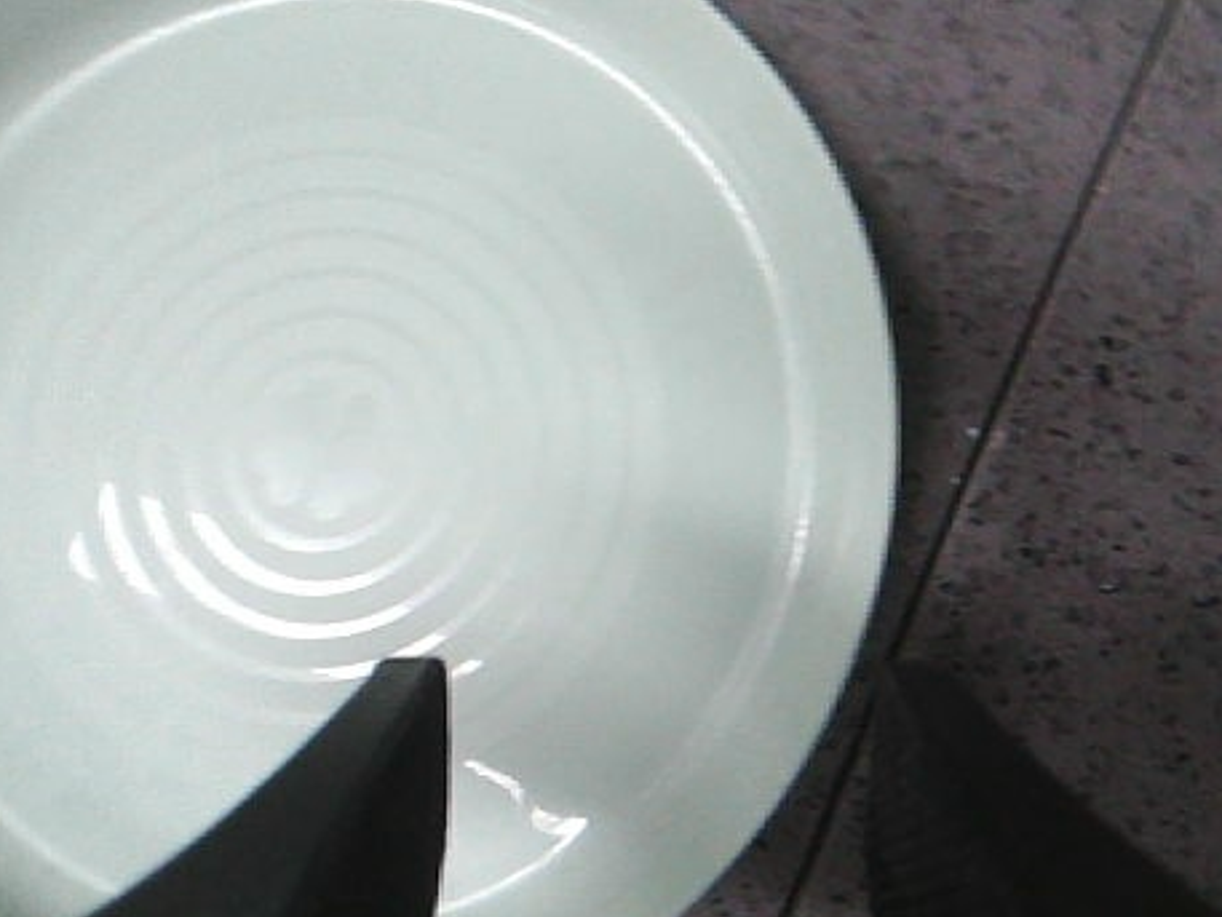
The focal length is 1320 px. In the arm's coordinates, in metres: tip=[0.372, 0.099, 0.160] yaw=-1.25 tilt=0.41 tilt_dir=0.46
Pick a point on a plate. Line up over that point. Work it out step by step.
Plate: pixel (340, 274)
Where the gripper would land: (685, 634)
Gap right in the image ≈ -0.059 m
Gap up in the image ≈ 0.057 m
Image right, in the arm's axes = (cos(yaw), sin(yaw)) = (cos(-1.25), sin(-1.25)) = (0.315, -0.949)
Image up, in the arm's axes = (-sin(yaw), cos(yaw)) = (0.949, 0.315)
Move = gap right * image right + gap up * image up = -0.059 * (0.315, -0.949) + 0.057 * (0.949, 0.315) = (0.036, 0.074) m
New position = tip + move = (0.372, 0.099) + (0.036, 0.074) = (0.408, 0.173) m
Length of the move = sqrt(0.036^2 + 0.074^2) = 0.082 m
Lined up to begin with (within 0.02 m)? 0.082 >= 0.02, so no
